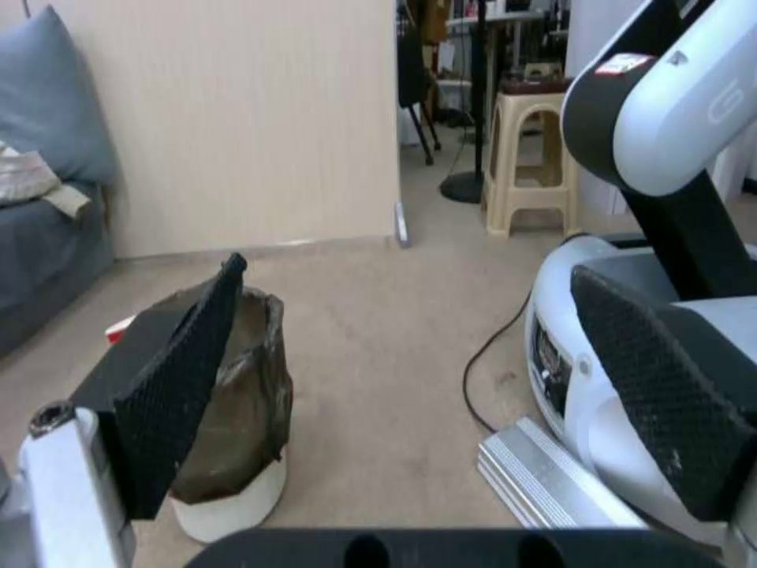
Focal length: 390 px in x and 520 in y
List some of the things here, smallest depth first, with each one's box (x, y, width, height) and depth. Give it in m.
- trash bin: [170, 289, 123, 254], 0.583 m
- blue-gray pillow: [0, 6, 115, 179], 1.301 m
- gray sofa: [0, 7, 115, 349], 1.301 m
- beige plastic stool: [481, 80, 97, 157], 1.561 m

